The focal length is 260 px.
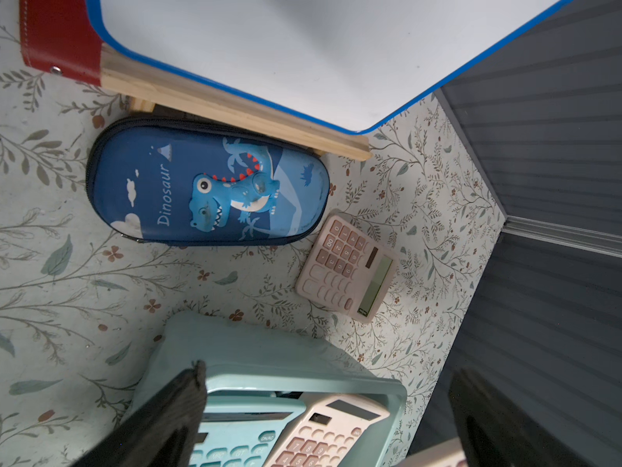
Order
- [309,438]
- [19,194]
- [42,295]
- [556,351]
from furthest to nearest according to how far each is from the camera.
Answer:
[556,351]
[309,438]
[42,295]
[19,194]

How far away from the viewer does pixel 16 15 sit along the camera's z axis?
0.621 feet

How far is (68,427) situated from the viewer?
0.264 m

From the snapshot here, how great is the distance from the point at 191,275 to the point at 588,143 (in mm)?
635

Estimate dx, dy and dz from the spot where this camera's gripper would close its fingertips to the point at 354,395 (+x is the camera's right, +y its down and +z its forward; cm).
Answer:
(4.1, 10.9, 17.9)

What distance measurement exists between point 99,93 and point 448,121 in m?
0.511

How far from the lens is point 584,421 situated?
0.546 metres

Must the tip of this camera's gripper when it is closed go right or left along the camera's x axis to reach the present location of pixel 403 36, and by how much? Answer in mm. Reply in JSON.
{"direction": "right", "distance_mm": 53}

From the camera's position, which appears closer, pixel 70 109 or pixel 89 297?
pixel 70 109

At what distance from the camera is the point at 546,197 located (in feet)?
1.970

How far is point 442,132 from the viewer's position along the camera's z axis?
47.9cm

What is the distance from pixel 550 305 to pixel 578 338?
3.31 inches

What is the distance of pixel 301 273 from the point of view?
1.195 ft

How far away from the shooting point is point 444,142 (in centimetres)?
48.8

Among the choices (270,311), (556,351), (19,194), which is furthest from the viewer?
(556,351)

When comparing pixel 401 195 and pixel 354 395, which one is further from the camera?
pixel 401 195

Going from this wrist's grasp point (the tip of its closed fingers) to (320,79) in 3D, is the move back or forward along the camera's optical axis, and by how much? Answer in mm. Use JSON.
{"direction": "forward", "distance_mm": 96}

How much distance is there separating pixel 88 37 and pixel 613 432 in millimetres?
996

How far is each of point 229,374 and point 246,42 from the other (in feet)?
0.656

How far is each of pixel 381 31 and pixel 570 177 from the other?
1.945 ft

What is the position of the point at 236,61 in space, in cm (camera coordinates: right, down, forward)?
(-4.8, -10.6, 17.5)

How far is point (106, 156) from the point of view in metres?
0.212

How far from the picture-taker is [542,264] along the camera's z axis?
69.9cm

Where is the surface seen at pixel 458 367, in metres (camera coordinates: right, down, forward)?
(0.438, 0.371, 0.755)

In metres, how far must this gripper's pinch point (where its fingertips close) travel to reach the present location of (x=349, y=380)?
0.183

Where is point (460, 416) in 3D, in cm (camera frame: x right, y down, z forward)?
(5.1, 5.8, 8.7)

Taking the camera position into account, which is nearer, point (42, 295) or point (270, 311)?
point (42, 295)
